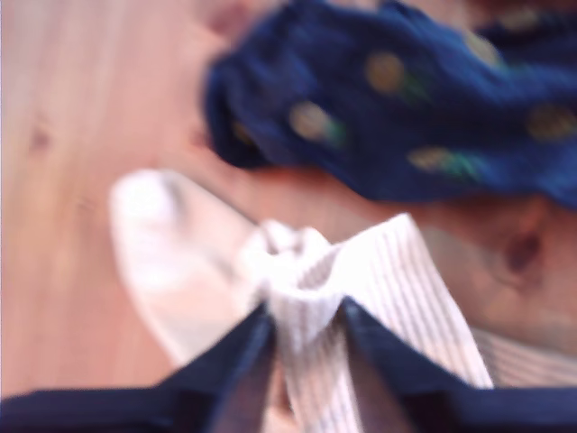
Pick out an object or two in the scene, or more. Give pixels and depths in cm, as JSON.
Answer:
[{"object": "ribbed beige sock", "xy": [389, 306], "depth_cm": 13.5}, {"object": "desk", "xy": [62, 135], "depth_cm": 24.4}, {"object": "navy spotted sock", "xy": [405, 100], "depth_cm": 15.0}]

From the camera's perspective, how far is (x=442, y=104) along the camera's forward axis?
14.4cm

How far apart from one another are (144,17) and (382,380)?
0.241m

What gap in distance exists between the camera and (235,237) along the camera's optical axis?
195 millimetres

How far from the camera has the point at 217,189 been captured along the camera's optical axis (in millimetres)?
207

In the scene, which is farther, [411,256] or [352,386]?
[411,256]

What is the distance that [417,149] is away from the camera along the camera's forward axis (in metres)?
0.150

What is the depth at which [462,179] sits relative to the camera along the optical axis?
0.138 metres

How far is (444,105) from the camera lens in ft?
0.473

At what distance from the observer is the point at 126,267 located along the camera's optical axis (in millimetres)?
190

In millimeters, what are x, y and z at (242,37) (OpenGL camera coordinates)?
(-21, 73, -163)

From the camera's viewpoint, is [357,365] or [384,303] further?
[384,303]

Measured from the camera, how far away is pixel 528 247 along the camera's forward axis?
0.532 feet

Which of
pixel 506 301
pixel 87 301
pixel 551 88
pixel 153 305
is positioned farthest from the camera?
pixel 87 301

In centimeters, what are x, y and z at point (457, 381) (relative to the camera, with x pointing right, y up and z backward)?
(3.2, -3.2, -8.2)

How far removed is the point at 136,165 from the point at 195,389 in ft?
0.571

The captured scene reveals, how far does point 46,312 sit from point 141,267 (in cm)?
8.3

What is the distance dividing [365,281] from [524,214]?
7.8 centimetres
